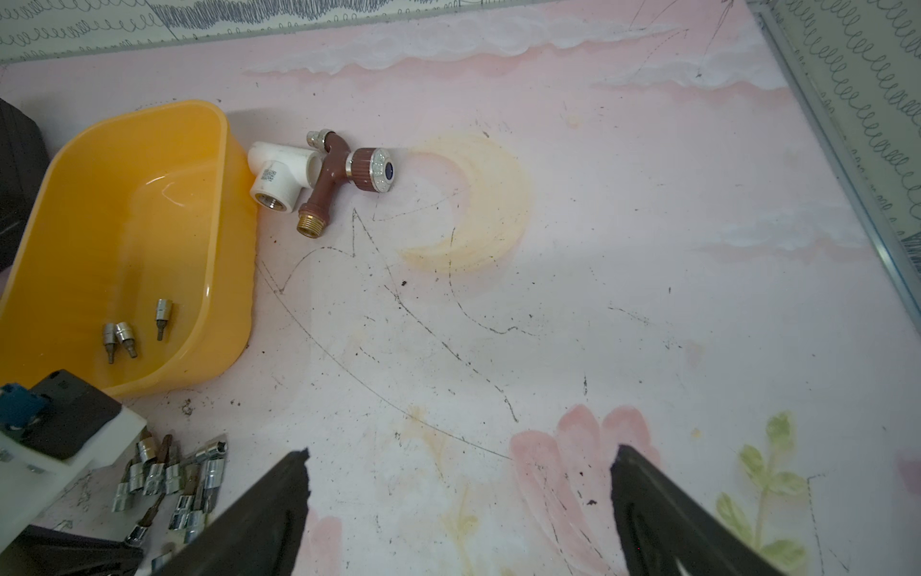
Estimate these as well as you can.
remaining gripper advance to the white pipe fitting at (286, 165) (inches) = 10.0
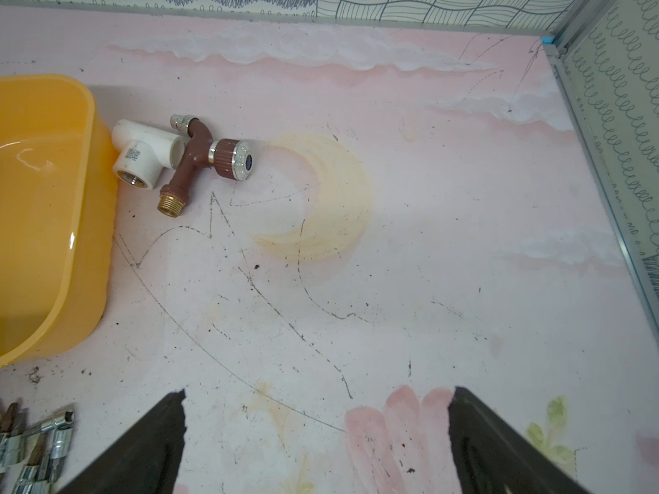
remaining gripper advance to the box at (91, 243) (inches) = 5.6
